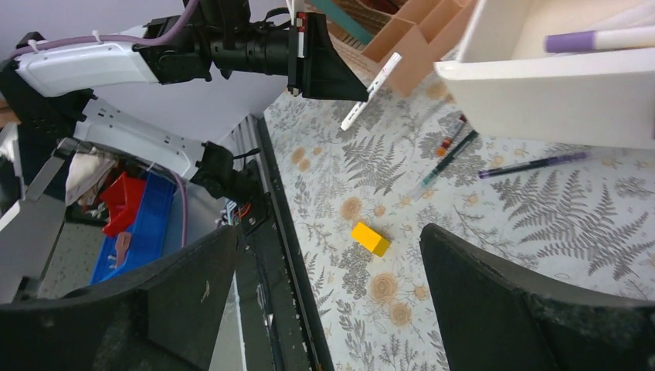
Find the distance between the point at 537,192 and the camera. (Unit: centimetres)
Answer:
The camera sees the point at 537,192 at a depth of 37.6 centimetres.
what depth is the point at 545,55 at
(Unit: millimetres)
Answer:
The range from the camera to the point at 545,55 is 260 millimetres.
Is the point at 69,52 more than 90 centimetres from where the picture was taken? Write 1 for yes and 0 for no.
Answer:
0
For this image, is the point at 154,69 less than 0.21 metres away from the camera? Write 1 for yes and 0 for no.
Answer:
0
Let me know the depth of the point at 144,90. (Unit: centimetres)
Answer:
The range from the camera to the point at 144,90 is 82.2 centimetres.
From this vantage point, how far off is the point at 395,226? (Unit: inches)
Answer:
From where the picture was taken, the point at 395,226 is about 18.7 inches away.
